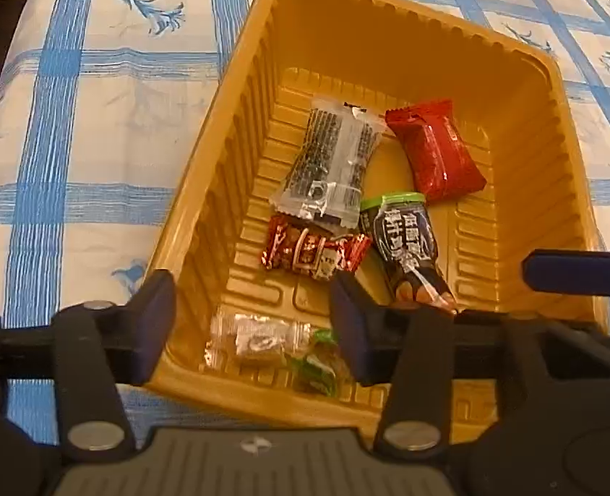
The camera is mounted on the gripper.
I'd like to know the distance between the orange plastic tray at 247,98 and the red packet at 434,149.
Approx. 12.2 cm.
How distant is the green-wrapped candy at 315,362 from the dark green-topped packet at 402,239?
Approx. 8.7 cm.
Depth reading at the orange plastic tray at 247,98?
Approx. 25.9 cm.
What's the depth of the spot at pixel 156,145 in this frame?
Approx. 29.8 cm.
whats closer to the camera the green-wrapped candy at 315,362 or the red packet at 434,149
The green-wrapped candy.
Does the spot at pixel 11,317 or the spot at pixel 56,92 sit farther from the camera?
The spot at pixel 56,92.
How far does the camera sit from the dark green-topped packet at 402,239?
Approx. 28.8 cm.
